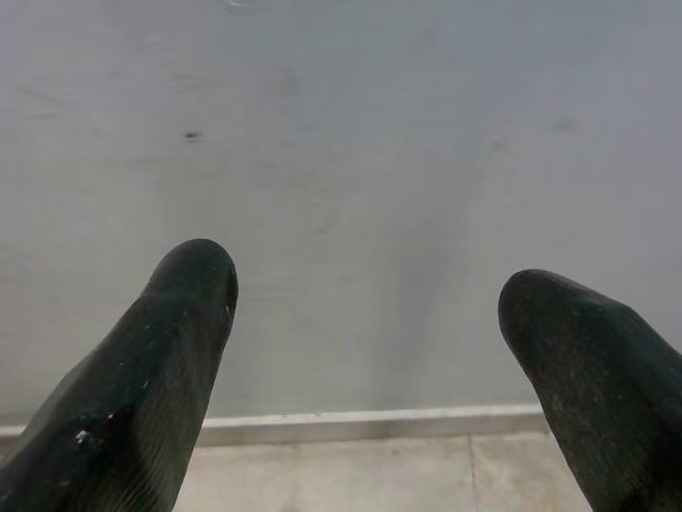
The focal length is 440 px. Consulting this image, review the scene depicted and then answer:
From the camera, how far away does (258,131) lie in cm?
44.4

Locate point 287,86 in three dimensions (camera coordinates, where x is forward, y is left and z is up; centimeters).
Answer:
(41.6, 5.6, 16.6)

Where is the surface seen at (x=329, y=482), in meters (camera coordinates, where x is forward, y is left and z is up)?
(0.834, 0.029, -0.433)

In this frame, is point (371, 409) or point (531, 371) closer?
point (531, 371)

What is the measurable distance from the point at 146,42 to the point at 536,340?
1.367 ft

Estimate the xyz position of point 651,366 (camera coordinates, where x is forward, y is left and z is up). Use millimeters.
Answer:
(62, -45, -16)

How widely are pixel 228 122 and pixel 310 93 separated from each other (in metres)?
0.09

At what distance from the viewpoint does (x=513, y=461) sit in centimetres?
89.5

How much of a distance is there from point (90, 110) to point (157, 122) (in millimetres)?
61

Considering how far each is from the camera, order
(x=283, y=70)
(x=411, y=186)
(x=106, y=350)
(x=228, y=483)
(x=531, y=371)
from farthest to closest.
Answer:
(x=228, y=483) > (x=411, y=186) > (x=283, y=70) > (x=531, y=371) > (x=106, y=350)

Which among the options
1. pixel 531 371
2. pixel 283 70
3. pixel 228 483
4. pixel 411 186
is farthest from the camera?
pixel 228 483

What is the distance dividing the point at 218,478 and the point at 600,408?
895 mm

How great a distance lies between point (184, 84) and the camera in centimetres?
40.6

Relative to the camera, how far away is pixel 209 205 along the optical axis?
0.50 m

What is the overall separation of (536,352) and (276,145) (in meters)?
0.41

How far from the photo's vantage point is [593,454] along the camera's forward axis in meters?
0.07

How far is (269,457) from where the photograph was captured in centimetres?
85.6

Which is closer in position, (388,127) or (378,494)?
(388,127)

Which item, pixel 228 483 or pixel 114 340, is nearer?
pixel 114 340

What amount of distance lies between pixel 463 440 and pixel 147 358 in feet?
3.20

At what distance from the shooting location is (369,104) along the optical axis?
0.43 m

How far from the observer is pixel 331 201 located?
20.15 inches

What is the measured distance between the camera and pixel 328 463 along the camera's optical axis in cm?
85.8
